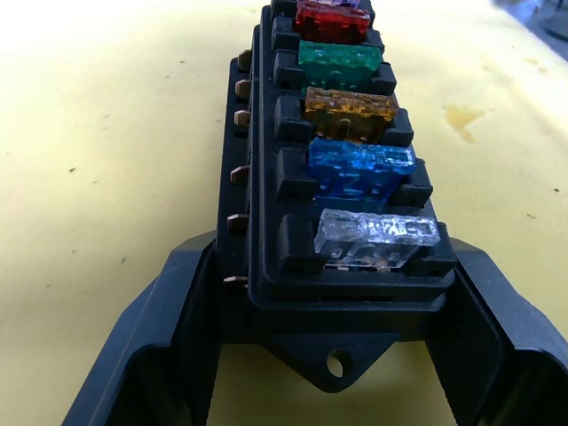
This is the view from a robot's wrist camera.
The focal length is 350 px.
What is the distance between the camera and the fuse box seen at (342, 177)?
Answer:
roughly 0.073 m
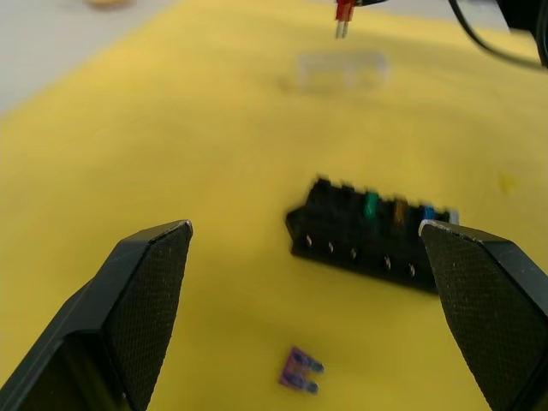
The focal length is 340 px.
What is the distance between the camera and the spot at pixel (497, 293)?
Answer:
roughly 0.068 m
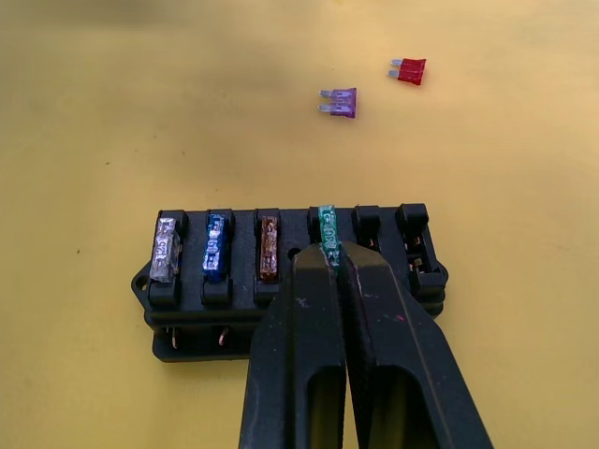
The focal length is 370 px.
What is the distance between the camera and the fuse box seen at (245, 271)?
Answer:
roughly 0.115 m
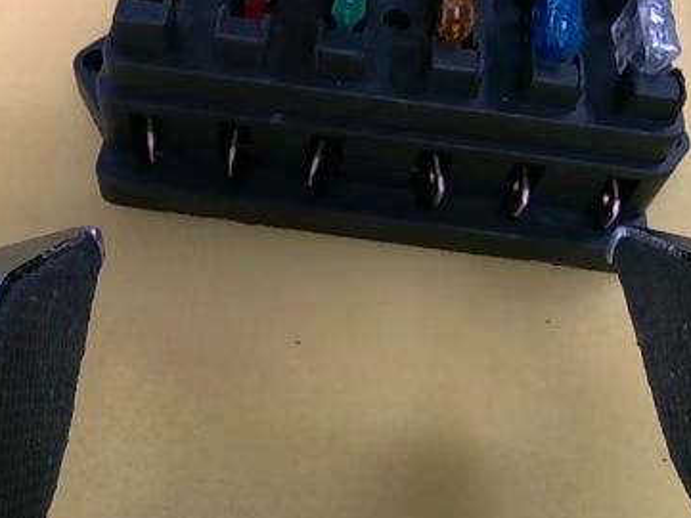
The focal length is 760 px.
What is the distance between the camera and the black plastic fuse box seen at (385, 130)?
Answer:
roughly 0.120 m
